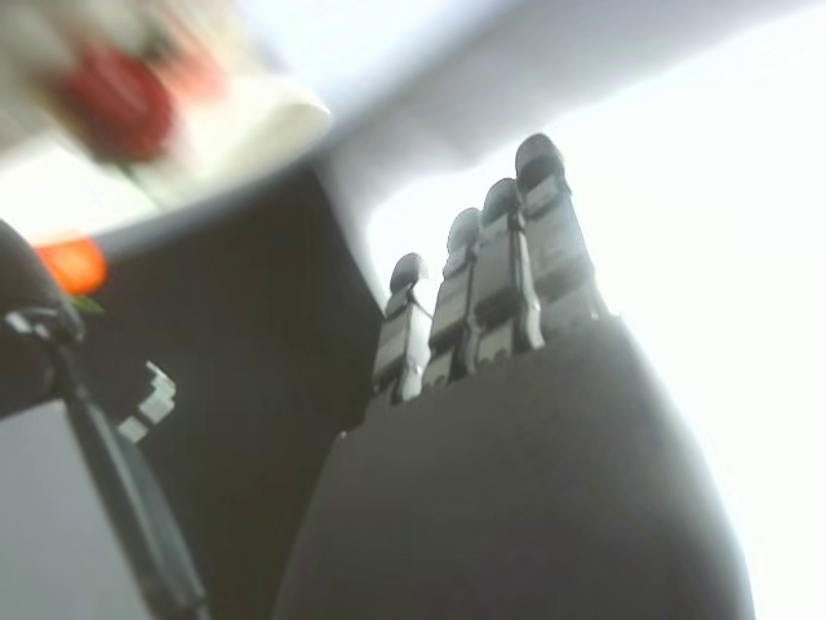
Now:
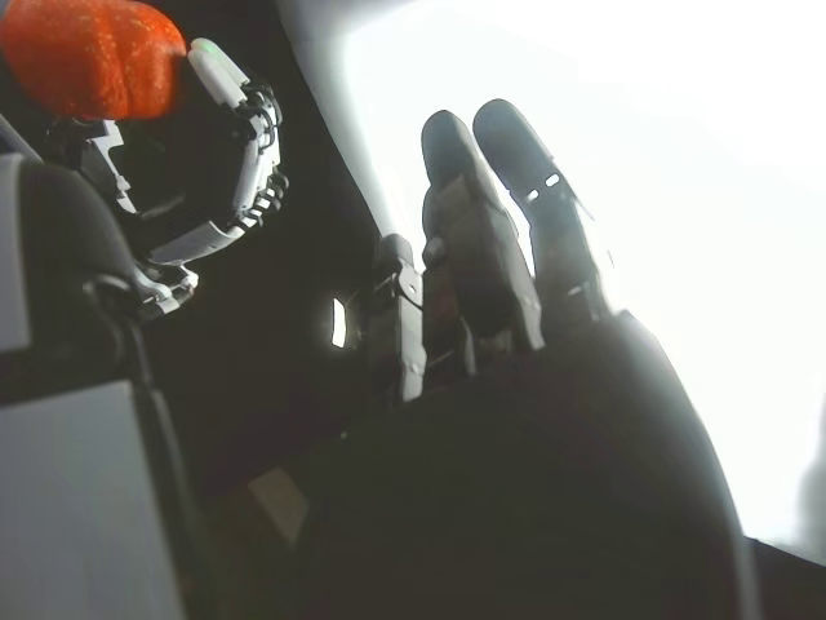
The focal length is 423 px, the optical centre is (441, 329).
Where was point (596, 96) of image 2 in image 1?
[615, 248]
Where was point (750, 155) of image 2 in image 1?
[793, 292]
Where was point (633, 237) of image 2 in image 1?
[682, 379]
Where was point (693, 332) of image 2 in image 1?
[778, 483]
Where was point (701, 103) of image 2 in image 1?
[725, 247]
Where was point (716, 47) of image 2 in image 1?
[728, 196]
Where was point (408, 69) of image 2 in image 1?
[436, 239]
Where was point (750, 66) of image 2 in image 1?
[769, 209]
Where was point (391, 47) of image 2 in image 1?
[420, 223]
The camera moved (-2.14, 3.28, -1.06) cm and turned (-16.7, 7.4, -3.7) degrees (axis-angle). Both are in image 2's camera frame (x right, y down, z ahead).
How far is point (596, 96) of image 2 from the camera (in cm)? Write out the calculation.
In image 1: (615, 248)
Lens distortion: small
Corrected for the turn = (615, 248) rotated by (16.7, -7.4, 3.7) degrees = (577, 127)
Shift in y = 127 - 96 = 31 px
Pixels from centre = 127 - 329 = -202 px
Depth = (focal length × move down - pixels from centre × move ahead) / shift = (423 × 3.28 - (-202) × (-1.06)) / 31 = (1387.44 - 214.12) / 31 = 1173.32 / 31 = 37.8 cm
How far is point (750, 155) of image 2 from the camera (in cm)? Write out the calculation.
In image 1: (793, 292)
Lens distortion: small
Corrected for the turn = (793, 292) rotated by (16.7, -7.4, 3.7) degrees = (732, 192)
Shift in y = 192 - 155 = 37 px
Pixels from centre = 192 - 329 = -137 px
Depth = (focal length × move down - pixels from centre × move ahead) / shift = (423 × 3.28 - (-137) × (-1.06)) / 37 = (1387.44 - 145.22) / 37 = 1242.22 / 37 = 33.6 cm
